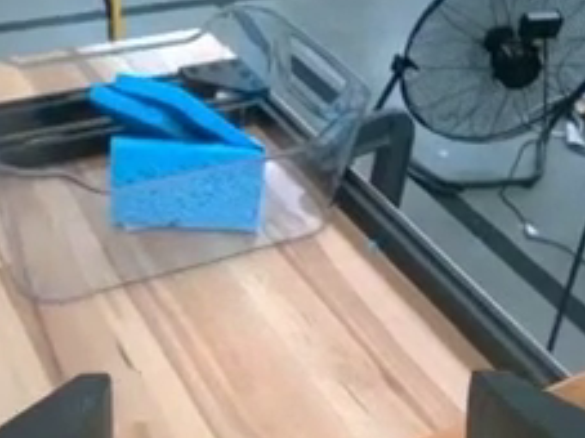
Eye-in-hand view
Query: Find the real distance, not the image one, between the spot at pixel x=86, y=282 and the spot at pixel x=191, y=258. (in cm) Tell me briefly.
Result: About 7.6 centimetres.
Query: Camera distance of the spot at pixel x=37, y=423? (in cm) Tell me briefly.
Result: Approximately 8.3 centimetres.
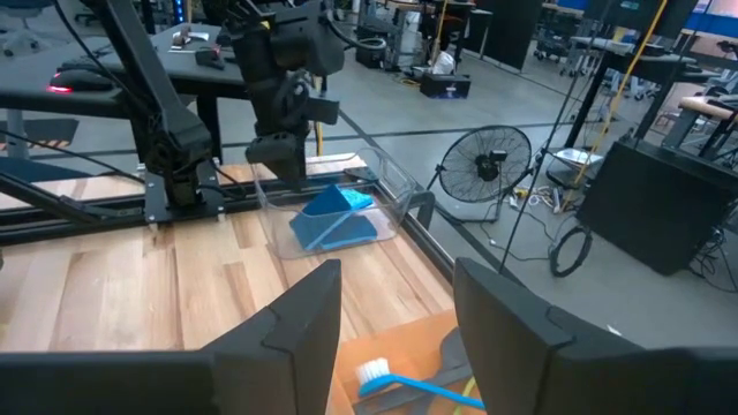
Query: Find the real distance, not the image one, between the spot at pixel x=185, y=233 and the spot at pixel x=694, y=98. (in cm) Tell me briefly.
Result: About 262.3 centimetres.
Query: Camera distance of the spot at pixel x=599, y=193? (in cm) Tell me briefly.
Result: Approximately 221.6 centimetres.
